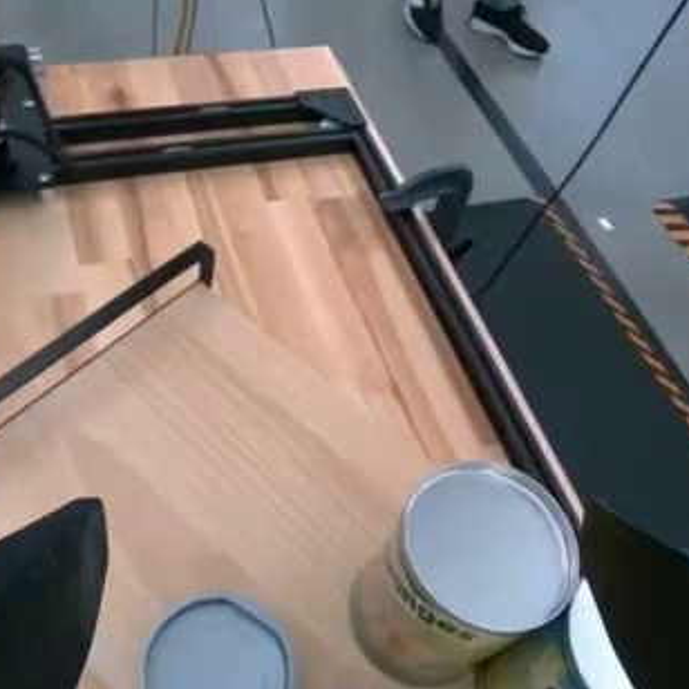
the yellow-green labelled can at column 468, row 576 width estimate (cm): 6.3
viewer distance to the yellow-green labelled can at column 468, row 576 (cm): 26.5
